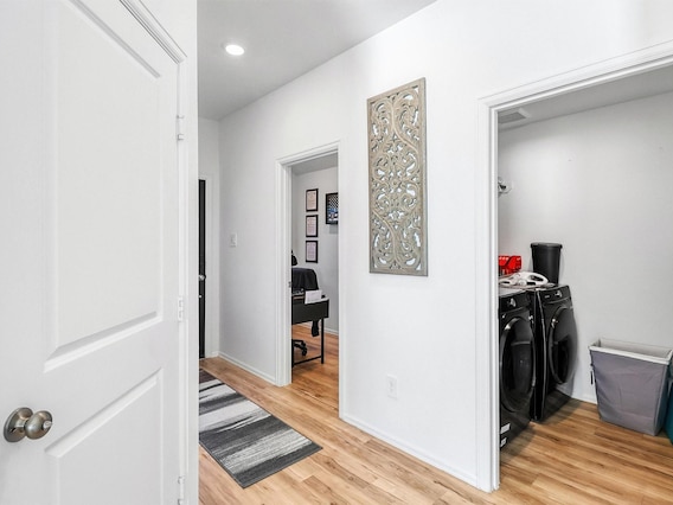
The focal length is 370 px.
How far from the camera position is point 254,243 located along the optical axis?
3474mm

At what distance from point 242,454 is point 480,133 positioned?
221 centimetres

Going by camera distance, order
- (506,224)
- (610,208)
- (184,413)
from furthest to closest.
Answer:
1. (506,224)
2. (610,208)
3. (184,413)

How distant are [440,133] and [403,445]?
5.99 feet

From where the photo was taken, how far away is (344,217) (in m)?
2.59

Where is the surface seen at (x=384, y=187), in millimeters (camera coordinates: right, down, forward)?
(295, -399, 2306)

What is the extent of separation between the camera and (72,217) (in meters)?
0.88

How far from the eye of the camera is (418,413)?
219cm

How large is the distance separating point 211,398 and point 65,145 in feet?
8.34

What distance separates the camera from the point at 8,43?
71 centimetres

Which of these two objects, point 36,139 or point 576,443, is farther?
point 576,443

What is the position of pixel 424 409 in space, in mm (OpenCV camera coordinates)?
(508, 905, 2161)

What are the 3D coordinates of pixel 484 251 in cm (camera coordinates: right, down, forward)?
(74, 0, 189)

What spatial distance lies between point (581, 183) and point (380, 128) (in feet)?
6.12

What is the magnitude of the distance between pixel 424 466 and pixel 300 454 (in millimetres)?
707

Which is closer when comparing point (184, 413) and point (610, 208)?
point (184, 413)

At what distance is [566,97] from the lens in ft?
9.09

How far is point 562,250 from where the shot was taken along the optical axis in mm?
3143

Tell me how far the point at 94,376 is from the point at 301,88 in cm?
257

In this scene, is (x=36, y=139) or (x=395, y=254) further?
(x=395, y=254)

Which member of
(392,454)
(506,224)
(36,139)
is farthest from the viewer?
(506,224)

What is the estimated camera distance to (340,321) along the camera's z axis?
2663mm

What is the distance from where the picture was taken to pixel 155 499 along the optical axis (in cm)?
125
